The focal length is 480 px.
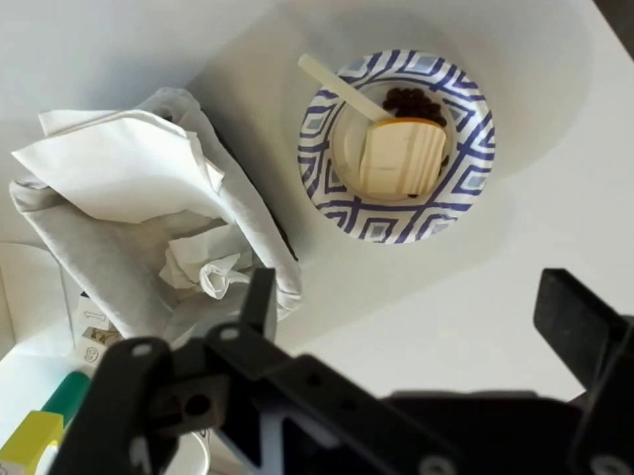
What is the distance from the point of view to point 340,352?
0.49 meters

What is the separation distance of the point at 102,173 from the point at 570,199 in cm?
37.7

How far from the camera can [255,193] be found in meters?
0.35

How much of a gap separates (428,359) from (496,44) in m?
0.30

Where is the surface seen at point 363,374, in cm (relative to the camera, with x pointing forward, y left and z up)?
(49.7, -4.8, -14.1)

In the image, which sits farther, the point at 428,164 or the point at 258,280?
the point at 428,164

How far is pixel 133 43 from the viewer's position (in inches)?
14.75

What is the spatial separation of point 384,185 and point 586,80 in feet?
0.58

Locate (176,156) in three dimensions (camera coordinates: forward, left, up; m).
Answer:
(0.312, 0.091, 0.052)

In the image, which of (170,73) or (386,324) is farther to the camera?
(386,324)

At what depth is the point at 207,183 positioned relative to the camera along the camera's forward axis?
0.32m

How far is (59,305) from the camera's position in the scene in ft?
1.53

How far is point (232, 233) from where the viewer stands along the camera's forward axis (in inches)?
15.91

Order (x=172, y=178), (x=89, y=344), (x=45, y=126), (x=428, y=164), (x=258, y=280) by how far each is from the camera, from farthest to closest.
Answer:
(x=89, y=344) > (x=428, y=164) > (x=172, y=178) > (x=45, y=126) > (x=258, y=280)

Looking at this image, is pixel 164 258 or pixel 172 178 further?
pixel 164 258

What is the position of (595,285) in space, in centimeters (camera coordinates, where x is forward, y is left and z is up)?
(45.5, -26.0, -4.5)

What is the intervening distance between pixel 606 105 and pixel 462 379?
286mm

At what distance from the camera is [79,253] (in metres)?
0.36

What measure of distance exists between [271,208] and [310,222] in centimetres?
3.6

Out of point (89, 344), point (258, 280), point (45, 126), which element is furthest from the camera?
point (89, 344)

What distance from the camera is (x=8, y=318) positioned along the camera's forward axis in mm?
469

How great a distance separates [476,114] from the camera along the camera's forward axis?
35.7cm

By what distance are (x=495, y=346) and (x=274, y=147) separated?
0.956 feet
